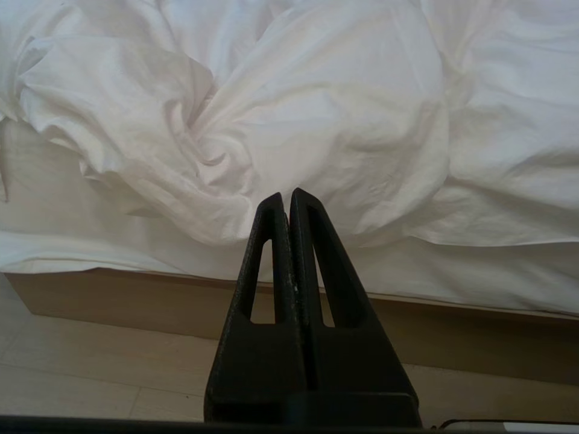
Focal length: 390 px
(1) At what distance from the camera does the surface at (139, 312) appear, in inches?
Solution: 31.8in.
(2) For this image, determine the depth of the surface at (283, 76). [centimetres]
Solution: 40.9cm.
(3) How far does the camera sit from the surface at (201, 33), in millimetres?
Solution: 522mm.
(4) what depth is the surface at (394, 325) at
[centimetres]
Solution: 68.8cm.
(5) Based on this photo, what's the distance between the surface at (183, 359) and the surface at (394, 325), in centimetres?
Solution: 45.3cm.
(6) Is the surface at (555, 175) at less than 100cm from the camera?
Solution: Yes.
